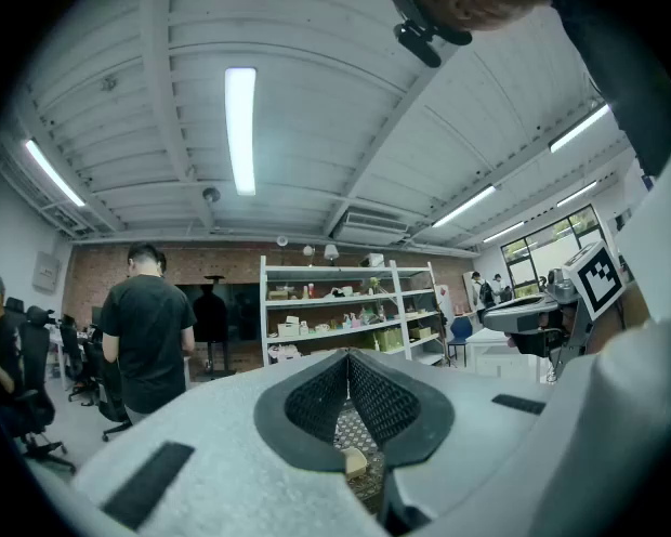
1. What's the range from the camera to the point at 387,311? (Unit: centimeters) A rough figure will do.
about 293 cm
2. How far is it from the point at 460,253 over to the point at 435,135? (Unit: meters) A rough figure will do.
about 4.11 m
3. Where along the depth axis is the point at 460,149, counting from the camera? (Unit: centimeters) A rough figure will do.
about 145 cm
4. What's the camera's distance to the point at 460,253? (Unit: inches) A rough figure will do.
about 167 in
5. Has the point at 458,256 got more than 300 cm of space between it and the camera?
yes
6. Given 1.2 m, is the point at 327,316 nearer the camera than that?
no
